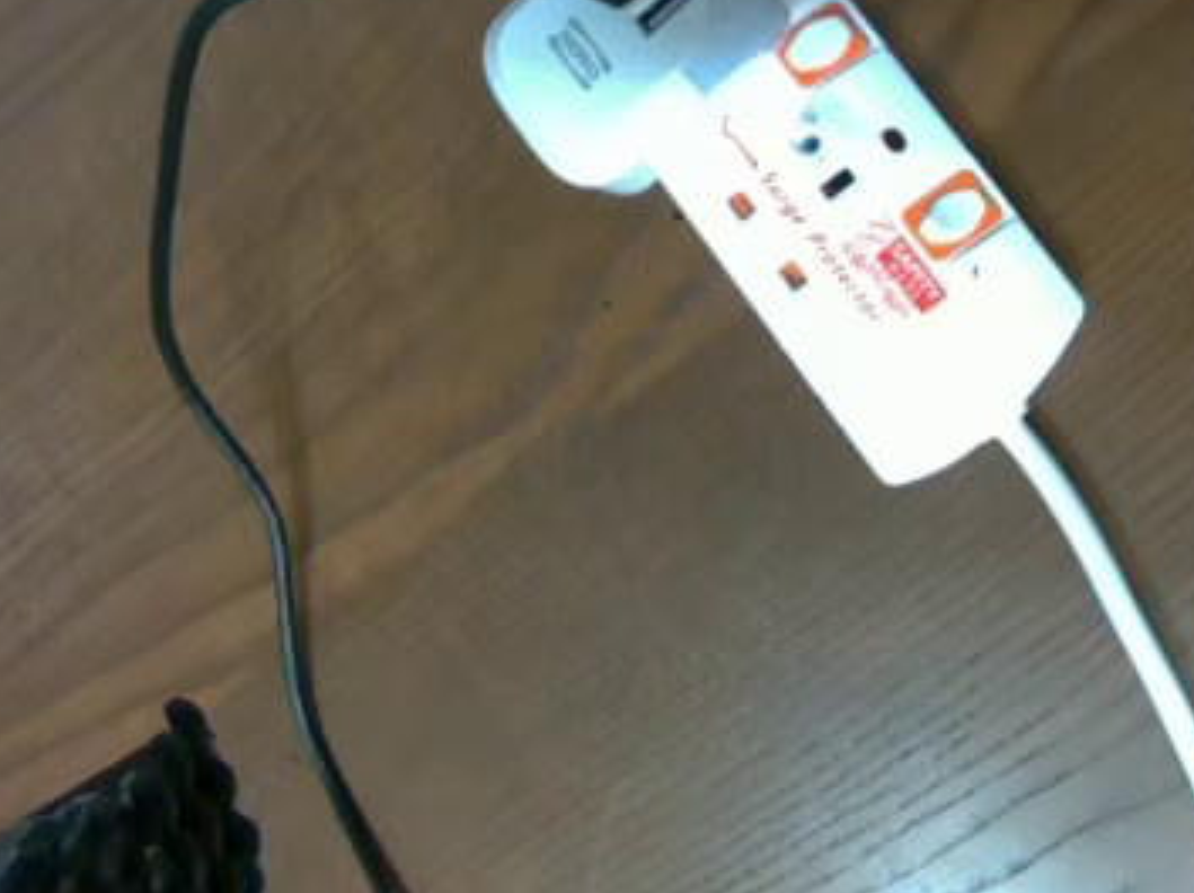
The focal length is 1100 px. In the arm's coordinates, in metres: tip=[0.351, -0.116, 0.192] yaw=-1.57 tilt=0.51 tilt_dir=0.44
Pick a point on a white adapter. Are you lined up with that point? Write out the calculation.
White adapter: at (634, 113)
Where the gripper would land: (928, 542)
Gap right in the picture ~ -0.062 m
Gap up in the picture ~ 0.102 m
Picture right, in the arm's axes = (cos(yaw), sin(yaw)) = (cos(-1.57), sin(-1.57)) = (0.001, -1.000)
Picture up, in the arm's axes = (-sin(yaw), cos(yaw)) = (1.000, 0.001)
Move = gap right * picture right + gap up * picture up = -0.062 * (0.001, -1.000) + 0.102 * (1.000, 0.001) = (0.102, 0.062) m
Target = tip + move = (0.351, -0.116) + (0.102, 0.062) = (0.453, -0.054) m
Distance to move = sqrt(0.102**2 + 0.062**2) = 0.119 m
Lined up (within 0.02 m)? 0.119 >= 0.02, so no
